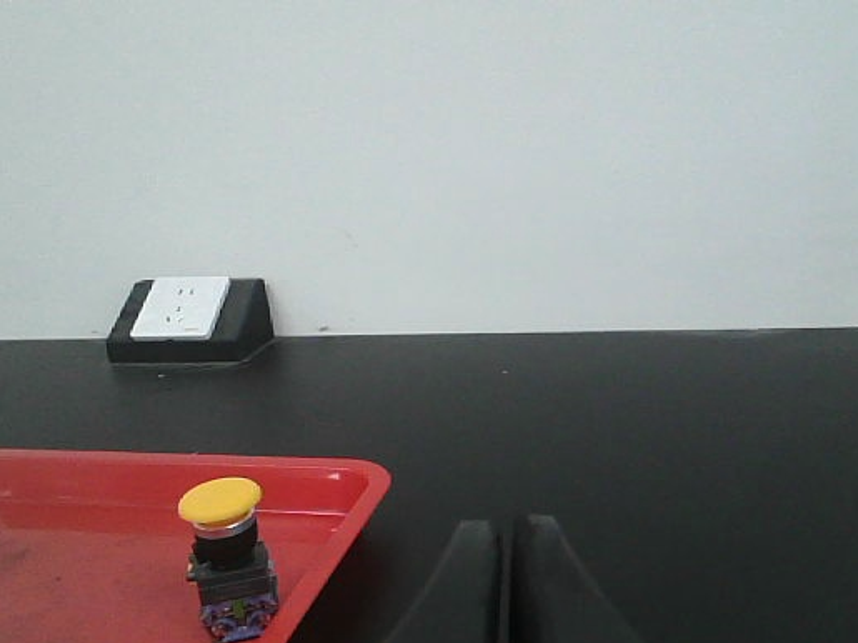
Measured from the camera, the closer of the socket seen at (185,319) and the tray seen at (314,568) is the tray.
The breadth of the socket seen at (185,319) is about 8.9 centimetres.
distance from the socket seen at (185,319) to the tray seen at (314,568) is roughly 53.2 centimetres
